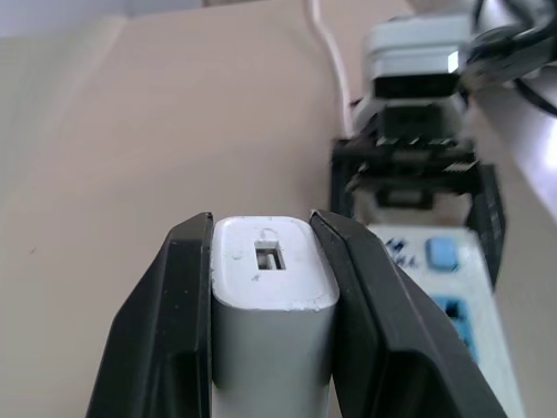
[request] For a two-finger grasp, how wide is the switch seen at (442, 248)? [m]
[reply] 0.013
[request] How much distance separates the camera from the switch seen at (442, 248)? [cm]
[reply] 20.4
